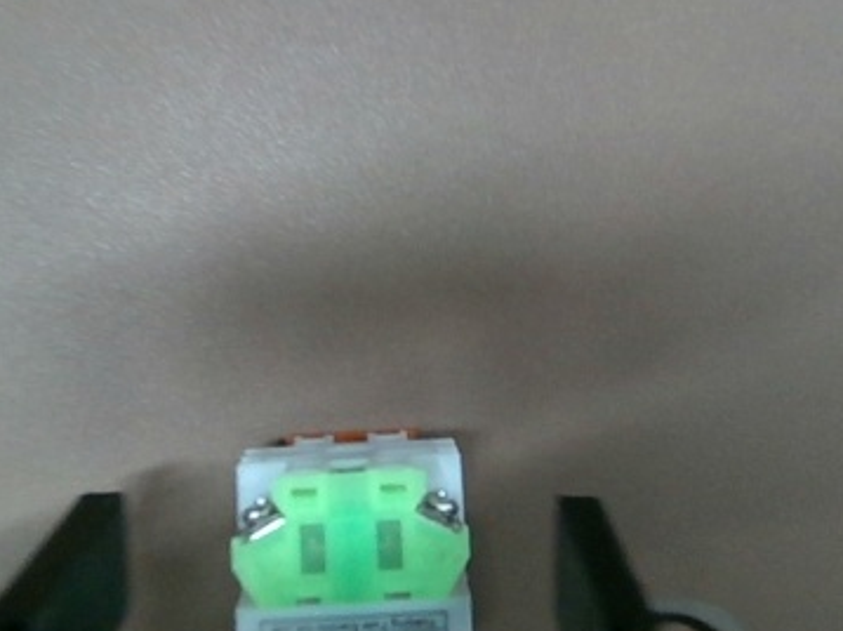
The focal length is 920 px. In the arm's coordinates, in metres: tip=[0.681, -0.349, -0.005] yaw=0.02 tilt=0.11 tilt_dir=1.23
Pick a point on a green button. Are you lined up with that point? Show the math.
Green button: pixel (349, 566)
Spot straight below the gripper: (340, 531)
Offset right in the image ~ 0.002 m
Offset up in the image ~ 0.002 m
Image right, in the arm's axes = (cos(yaw), sin(yaw)) = (cos(0.02), sin(0.02)) = (1.000, 0.020)
Image up, in the arm's axes = (-sin(yaw), cos(yaw)) = (-0.020, 1.000)
Move = offset right * image right + offset up * image up = 0.002 * (1.000, 0.020) + 0.002 * (-0.020, 1.000) = (0.002, 0.002) m
Goal = tip + move = (0.681, -0.349) + (0.002, 0.002) = (0.683, -0.347) m
Distance to move = sqrt(0.002**2 + 0.002**2) = 0.003 m
Lined up (within 0.02 m)? 0.003 < 0.02, so yes
